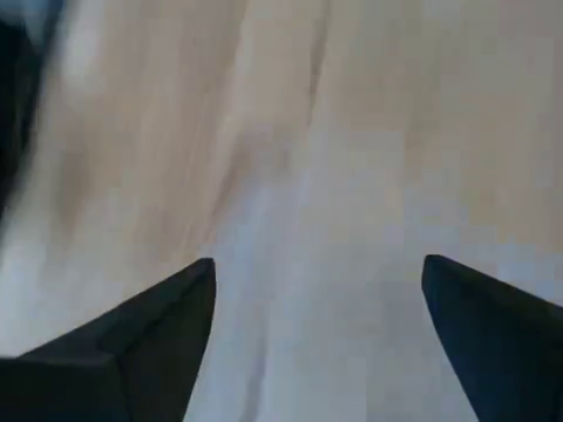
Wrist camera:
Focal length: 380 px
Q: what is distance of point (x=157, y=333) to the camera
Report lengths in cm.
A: 6.6 cm
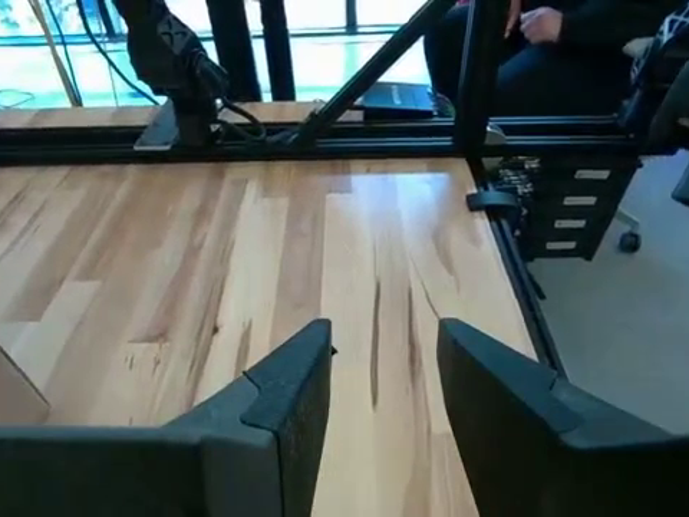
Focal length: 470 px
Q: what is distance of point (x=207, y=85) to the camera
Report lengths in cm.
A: 56.3 cm
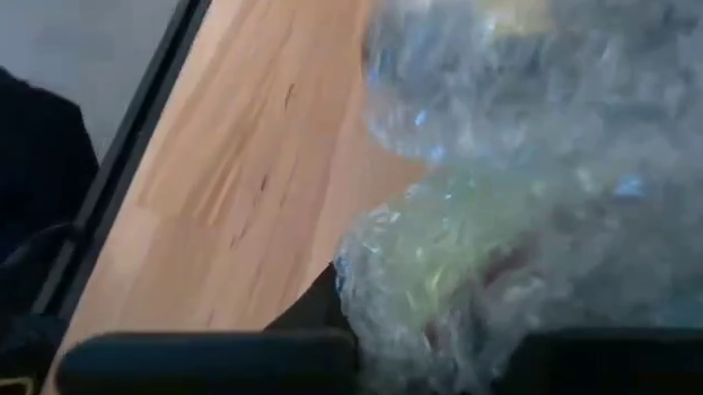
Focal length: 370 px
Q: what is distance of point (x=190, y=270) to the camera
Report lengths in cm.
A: 17.5 cm
